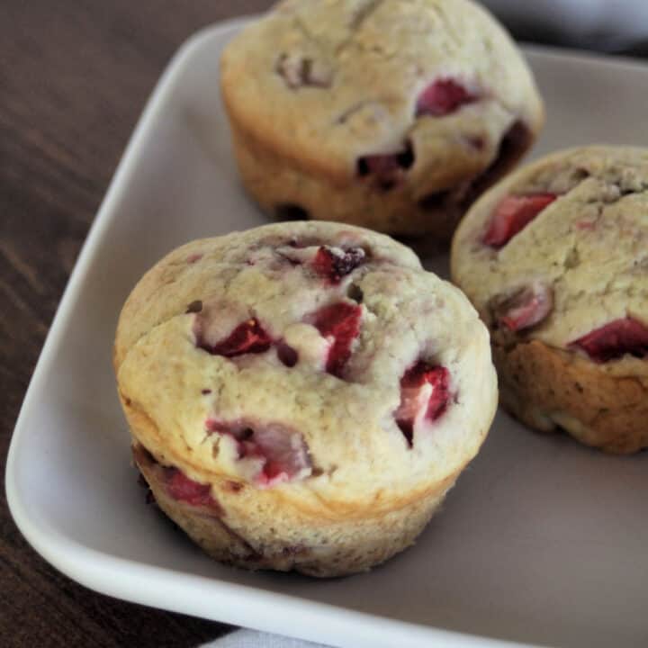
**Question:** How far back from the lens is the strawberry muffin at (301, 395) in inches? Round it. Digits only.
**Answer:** 10

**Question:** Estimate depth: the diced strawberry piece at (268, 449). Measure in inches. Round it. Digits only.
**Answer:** 10

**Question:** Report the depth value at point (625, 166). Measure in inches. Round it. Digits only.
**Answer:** 13

